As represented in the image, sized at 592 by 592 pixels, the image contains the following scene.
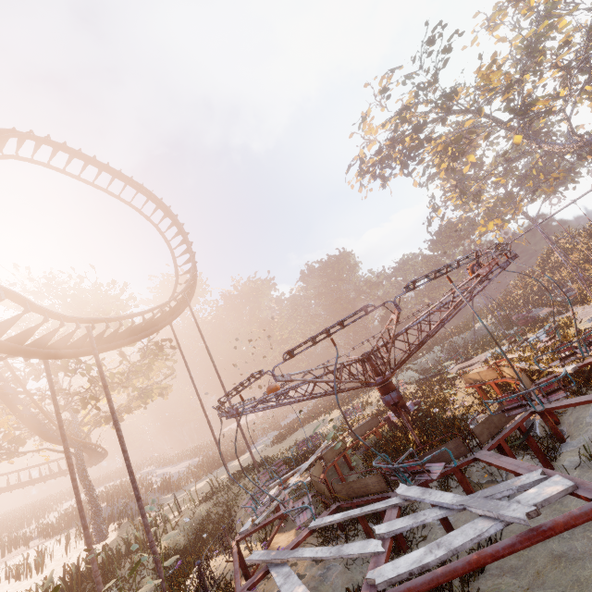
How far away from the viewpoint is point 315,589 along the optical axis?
19.5ft

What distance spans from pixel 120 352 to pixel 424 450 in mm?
20092

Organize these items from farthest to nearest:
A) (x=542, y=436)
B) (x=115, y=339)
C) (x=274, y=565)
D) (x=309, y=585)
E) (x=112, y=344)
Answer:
(x=115, y=339)
(x=112, y=344)
(x=542, y=436)
(x=309, y=585)
(x=274, y=565)

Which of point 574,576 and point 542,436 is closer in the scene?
point 574,576

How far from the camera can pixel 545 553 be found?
461 cm

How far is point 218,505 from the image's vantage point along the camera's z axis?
14516 mm

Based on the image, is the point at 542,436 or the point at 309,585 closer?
the point at 309,585

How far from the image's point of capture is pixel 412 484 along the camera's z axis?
467 cm

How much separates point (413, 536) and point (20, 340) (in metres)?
12.1

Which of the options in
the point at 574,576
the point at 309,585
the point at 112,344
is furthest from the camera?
the point at 112,344

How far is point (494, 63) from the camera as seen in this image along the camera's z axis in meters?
24.6

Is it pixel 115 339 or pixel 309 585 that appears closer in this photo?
pixel 309 585

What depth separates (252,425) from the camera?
174ft

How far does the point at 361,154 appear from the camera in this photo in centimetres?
3086

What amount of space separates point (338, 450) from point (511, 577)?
7.06 metres

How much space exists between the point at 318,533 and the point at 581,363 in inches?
305

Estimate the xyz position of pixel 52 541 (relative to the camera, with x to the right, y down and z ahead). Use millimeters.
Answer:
(-18489, 18629, 22453)

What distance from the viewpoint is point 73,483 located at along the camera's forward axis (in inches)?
406

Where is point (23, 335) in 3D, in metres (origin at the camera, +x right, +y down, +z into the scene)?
(-8.64, 1.25, 9.38)

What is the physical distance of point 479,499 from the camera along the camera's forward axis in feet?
13.8

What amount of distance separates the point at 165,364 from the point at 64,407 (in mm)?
10125

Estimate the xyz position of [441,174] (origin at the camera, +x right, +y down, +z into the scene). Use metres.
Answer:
(17.40, -14.52, 35.34)

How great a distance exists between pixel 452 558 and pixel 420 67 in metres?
32.9
